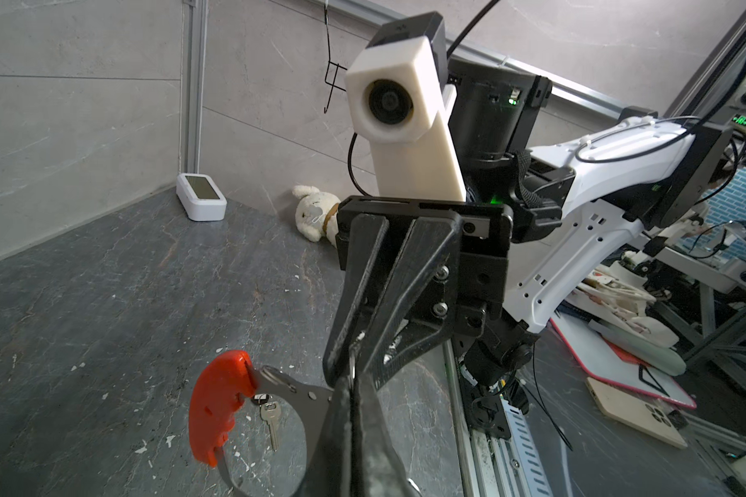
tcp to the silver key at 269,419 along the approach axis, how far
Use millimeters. 154 mm
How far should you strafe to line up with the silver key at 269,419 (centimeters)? 10.3 cm left
